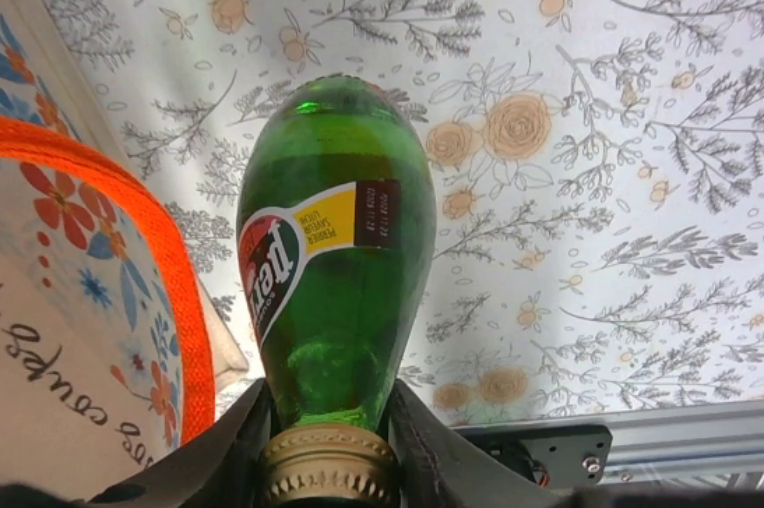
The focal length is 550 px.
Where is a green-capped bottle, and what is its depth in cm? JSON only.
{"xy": [337, 198], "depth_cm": 13.3}
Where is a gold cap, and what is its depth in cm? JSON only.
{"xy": [328, 501], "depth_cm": 9.7}
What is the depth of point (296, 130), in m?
0.147
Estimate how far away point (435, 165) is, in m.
0.335
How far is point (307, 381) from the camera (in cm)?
11.8
